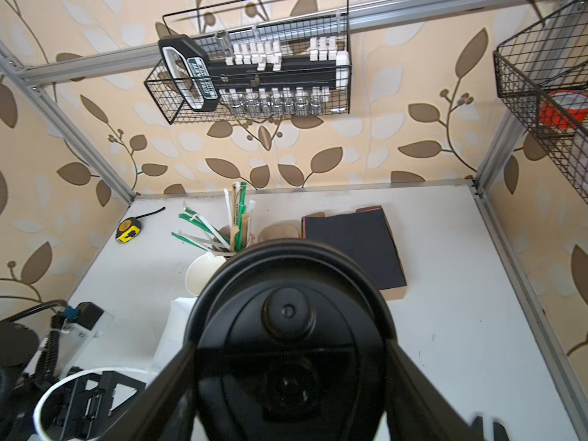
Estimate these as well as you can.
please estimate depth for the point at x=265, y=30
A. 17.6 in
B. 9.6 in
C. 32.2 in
A.
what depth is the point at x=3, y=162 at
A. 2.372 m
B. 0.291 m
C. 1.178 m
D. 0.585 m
D.
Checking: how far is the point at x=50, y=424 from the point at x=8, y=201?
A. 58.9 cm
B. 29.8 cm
A.
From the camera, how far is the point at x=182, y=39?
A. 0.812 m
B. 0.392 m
B.
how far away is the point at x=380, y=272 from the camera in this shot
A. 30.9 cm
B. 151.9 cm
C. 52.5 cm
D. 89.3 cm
C.
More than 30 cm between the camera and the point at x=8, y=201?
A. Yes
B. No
A.
